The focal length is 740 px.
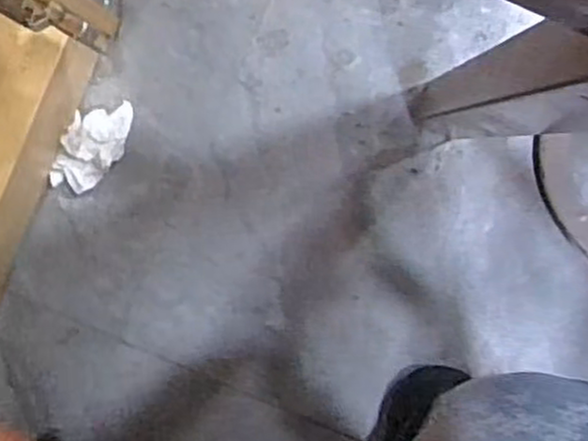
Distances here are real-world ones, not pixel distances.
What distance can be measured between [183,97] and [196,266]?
145 millimetres

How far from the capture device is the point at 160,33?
2.083 ft

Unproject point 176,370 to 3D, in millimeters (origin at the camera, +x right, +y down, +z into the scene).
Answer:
(-99, 128, 656)

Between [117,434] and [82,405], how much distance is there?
39 mm

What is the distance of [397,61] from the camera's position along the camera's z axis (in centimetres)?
63.0

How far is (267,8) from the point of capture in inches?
24.75

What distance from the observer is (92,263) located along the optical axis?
65.4 cm

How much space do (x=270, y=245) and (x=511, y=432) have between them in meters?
0.39

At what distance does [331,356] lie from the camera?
0.65 metres

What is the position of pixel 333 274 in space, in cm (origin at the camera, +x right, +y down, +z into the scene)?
(3.5, 4.7, 64.9)

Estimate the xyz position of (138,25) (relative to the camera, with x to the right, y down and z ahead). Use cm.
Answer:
(-13.1, -16.5, 63.4)

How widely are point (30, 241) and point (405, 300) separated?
322 millimetres

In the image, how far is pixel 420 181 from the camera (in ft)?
2.10

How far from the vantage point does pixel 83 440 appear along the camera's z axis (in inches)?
25.54

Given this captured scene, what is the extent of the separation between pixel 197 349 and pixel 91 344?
8.9 cm

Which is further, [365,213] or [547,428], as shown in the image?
[365,213]

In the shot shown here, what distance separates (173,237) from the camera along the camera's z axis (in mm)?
649

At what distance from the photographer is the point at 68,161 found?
0.63 meters

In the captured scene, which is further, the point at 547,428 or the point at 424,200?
the point at 424,200

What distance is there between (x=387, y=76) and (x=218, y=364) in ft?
0.95

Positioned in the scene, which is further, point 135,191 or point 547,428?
point 135,191
